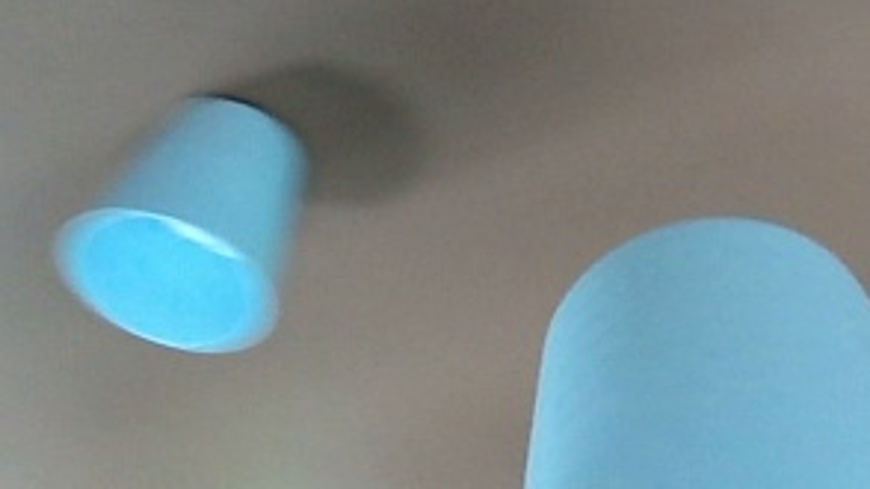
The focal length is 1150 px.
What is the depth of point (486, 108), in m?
0.456
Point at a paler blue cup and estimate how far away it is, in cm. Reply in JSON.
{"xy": [181, 250], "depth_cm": 43.5}
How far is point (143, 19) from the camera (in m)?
0.437
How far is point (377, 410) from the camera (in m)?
0.599
